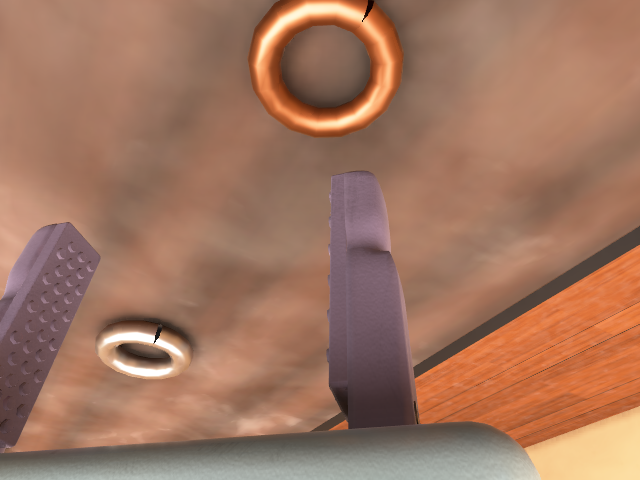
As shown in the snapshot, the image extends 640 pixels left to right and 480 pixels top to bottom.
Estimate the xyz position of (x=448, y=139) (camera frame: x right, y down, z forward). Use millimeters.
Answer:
(36, -28, 131)

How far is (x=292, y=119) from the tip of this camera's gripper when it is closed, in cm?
2.3

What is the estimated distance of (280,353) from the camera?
8.73 inches

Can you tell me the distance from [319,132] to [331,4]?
3.2 centimetres

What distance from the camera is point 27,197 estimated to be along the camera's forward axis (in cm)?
15.1

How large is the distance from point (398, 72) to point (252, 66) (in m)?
0.04

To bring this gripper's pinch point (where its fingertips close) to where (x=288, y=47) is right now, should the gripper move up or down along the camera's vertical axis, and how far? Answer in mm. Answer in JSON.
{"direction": "up", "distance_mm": 36}

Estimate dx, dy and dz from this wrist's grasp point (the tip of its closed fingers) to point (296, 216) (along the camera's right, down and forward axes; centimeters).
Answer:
(-1.2, 0.3, 3.6)

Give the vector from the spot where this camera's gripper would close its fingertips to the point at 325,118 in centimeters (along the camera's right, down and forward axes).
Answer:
(-0.2, -2.1, 0.1)

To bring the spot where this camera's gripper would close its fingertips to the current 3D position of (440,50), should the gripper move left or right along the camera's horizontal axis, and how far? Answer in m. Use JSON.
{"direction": "right", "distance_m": 0.025}

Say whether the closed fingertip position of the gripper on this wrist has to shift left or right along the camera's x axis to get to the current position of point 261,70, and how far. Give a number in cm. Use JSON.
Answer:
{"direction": "left", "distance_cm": 1.8}

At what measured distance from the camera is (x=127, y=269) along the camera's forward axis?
0.18 metres

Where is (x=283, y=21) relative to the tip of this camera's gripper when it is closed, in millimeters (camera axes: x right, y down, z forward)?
(-12, -37, -18)

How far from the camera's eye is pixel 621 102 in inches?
4.78

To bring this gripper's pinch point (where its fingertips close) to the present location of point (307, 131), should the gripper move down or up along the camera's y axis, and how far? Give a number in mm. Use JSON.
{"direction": "up", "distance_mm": 18}

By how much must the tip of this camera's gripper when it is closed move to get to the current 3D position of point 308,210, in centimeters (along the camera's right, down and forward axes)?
(-0.8, 0.1, 3.4)

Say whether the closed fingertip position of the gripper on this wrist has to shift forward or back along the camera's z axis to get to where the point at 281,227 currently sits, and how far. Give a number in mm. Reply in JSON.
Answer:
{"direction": "forward", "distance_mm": 40}

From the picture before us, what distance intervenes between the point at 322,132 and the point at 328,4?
3.2 cm

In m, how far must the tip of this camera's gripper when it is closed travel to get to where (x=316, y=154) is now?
0.02

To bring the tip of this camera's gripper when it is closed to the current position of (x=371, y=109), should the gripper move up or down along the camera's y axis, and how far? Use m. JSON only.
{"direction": "up", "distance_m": 0.022}
